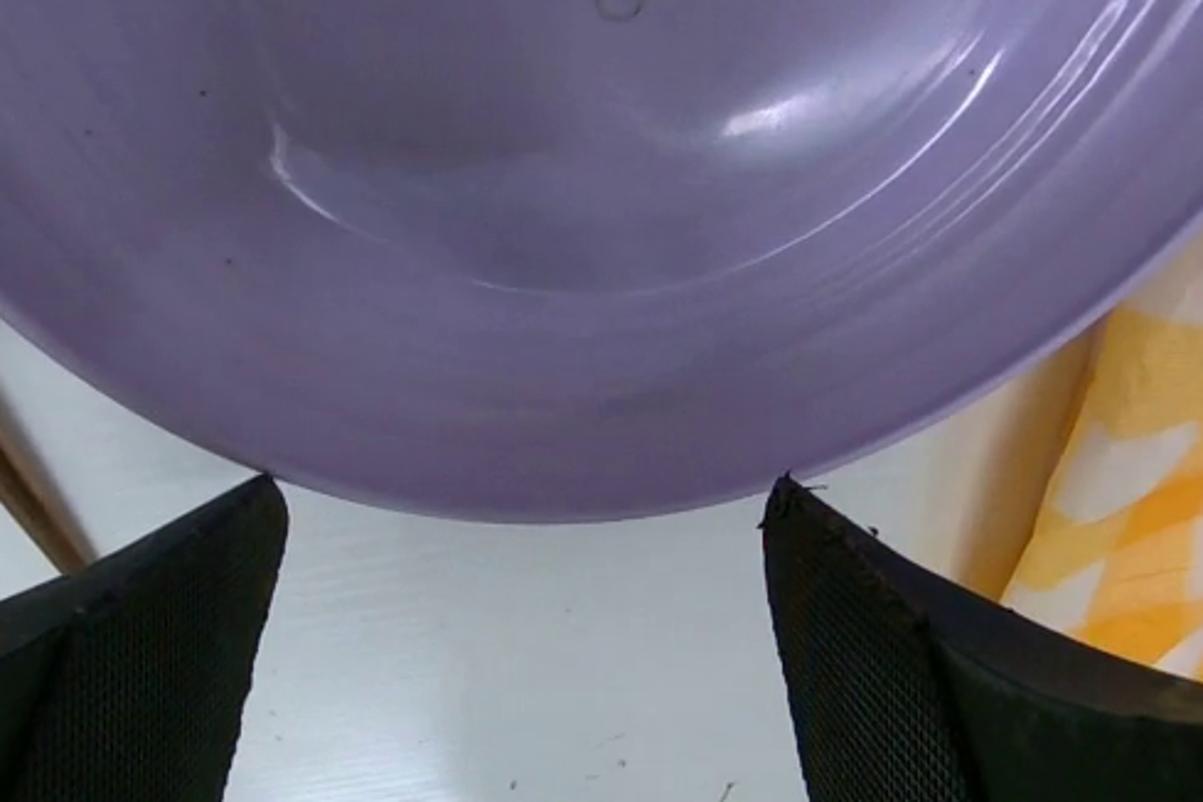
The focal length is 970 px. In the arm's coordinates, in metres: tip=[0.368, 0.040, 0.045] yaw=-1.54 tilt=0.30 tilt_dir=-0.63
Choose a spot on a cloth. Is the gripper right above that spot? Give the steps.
Cloth: at (1187, 542)
Where the gripper would land: (493, 385)
Offset right in the image ~ 0.161 m
Offset up in the image ~ -0.062 m
Image right, in the arm's axes = (cos(yaw), sin(yaw)) = (cos(-1.54), sin(-1.54)) = (0.031, -1.000)
Image up, in the arm's axes = (-sin(yaw), cos(yaw)) = (1.000, 0.031)
Move = offset right * image right + offset up * image up = 0.161 * (0.031, -1.000) + (-0.062) * (1.000, 0.031) = (-0.057, -0.163) m
Goal = tip + move = (0.368, 0.040) + (-0.057, -0.163) = (0.311, -0.123) m
Length of the move = sqrt((-0.057)**2 + (-0.163)**2) = 0.173 m
Lined up (within 0.02 m)? 0.173 >= 0.02, so no
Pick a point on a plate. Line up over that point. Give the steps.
Plate: at (488, 153)
Where the gripper would land: (493, 385)
Offset right in the image ~ 0.001 m
Offset up in the image ~ 0.042 m
Image right, in the arm's axes = (cos(yaw), sin(yaw)) = (cos(-1.54), sin(-1.54)) = (0.031, -1.000)
Image up, in the arm's axes = (-sin(yaw), cos(yaw)) = (1.000, 0.031)
Move = offset right * image right + offset up * image up = 0.001 * (0.031, -1.000) + 0.042 * (1.000, 0.031) = (0.042, 0.000) m
Goal = tip + move = (0.368, 0.040) + (0.042, 0.000) = (0.410, 0.040) m
Length of the move = sqrt(0.042**2 + 0.000**2) = 0.042 m
Lined up before moving (within 0.02 m)? 0.042 >= 0.02, so no
